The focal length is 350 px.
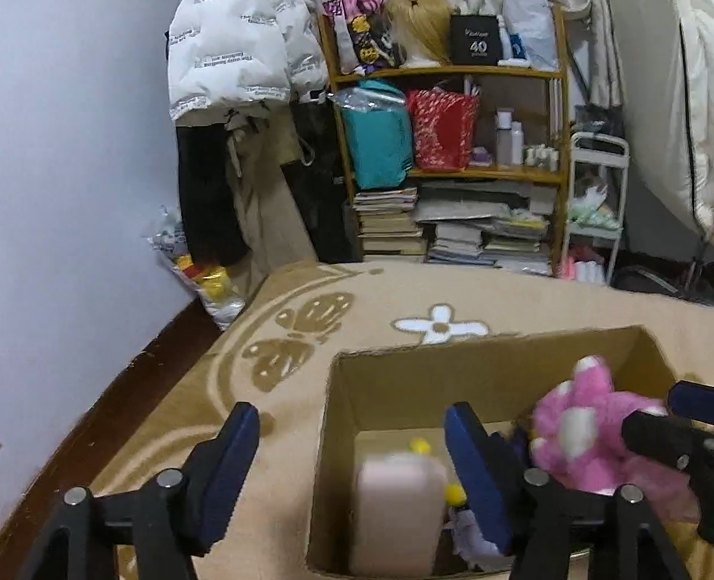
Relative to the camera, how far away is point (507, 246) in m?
1.087

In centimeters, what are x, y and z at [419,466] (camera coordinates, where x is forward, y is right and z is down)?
(18.3, 3.7, 10.2)

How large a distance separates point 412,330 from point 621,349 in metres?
0.243

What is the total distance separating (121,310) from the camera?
95.3 centimetres

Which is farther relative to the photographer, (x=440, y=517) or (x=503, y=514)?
(x=440, y=517)

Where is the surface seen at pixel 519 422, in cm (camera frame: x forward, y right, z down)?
(26.9, 14.5, 11.5)

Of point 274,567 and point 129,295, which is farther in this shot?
point 129,295

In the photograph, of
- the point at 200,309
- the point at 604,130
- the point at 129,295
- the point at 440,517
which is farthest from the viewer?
the point at 200,309

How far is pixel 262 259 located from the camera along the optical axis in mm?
1148

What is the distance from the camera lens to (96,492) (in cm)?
26.0

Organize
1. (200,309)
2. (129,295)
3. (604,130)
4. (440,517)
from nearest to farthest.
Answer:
(440,517) → (604,130) → (129,295) → (200,309)

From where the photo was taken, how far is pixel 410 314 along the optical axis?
0.441m

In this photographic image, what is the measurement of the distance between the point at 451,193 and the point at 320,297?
2.459 feet

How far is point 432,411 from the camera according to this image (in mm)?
268

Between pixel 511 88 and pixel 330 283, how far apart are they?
98.2 cm

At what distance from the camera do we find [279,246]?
113.3 centimetres

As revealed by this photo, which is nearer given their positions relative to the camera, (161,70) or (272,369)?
(272,369)

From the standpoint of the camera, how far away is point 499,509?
0.210ft

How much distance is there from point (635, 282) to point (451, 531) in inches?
51.85

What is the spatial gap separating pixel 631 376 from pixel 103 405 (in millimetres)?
1272

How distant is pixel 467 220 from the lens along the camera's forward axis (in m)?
1.077

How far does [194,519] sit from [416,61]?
113.4cm

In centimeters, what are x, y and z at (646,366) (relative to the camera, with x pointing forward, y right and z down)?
(19.4, 22.4, 5.3)
